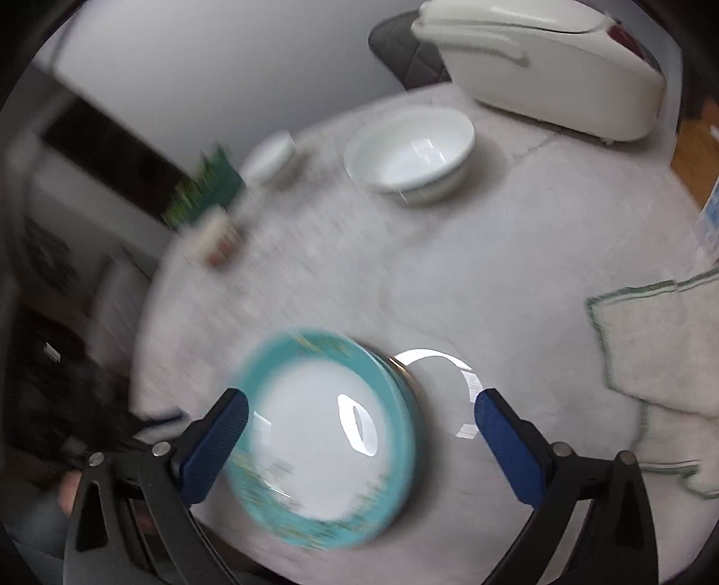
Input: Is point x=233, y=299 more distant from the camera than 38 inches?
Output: No
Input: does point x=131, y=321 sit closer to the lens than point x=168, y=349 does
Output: No
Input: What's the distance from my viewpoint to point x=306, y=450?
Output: 9.8 inches
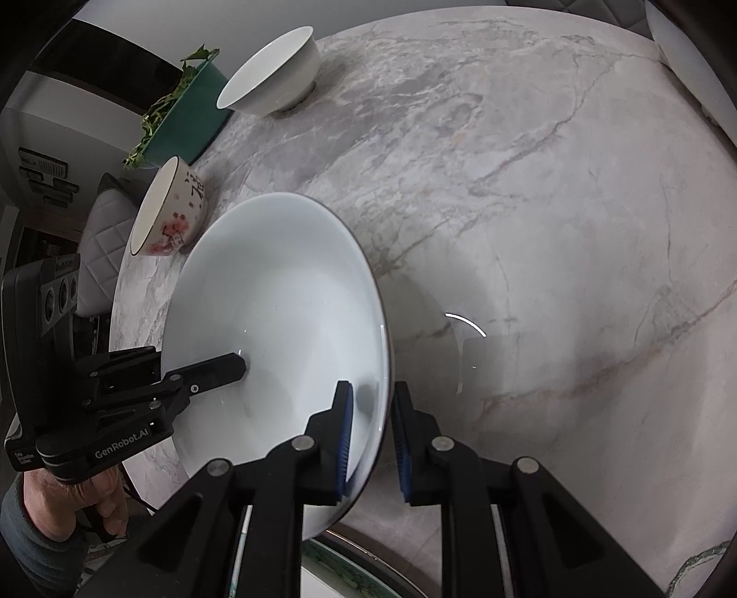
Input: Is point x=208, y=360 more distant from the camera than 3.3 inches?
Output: Yes
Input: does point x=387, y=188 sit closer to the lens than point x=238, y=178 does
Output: Yes
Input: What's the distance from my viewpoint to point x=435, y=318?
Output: 5.0 inches
